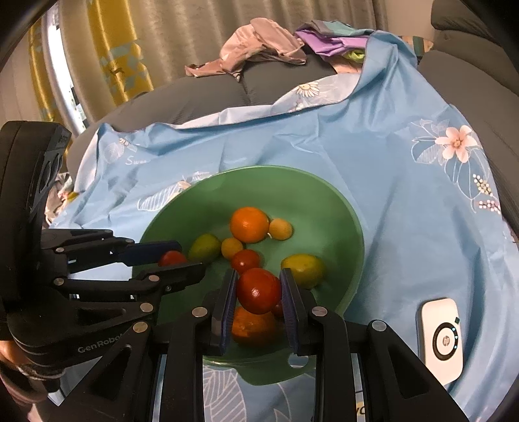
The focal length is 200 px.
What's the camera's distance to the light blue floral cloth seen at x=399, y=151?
34.0 centimeters

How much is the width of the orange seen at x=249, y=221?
4.7 centimeters

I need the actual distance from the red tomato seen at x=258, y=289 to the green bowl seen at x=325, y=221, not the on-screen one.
12.1 centimeters

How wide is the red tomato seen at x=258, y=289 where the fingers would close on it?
2.6 centimeters

